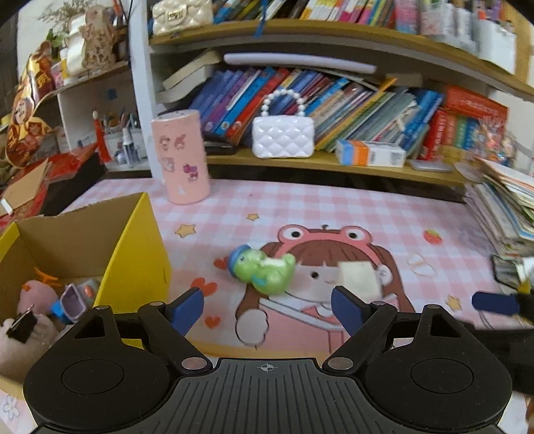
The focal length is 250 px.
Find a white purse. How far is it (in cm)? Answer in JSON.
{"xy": [282, 136], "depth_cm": 46.4}
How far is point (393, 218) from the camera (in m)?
0.390
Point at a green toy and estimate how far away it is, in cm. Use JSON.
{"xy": [269, 274], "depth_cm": 25.1}
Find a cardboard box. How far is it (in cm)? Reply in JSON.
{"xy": [110, 241], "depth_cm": 25.7}
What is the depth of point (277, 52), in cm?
43.7
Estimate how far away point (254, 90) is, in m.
0.472
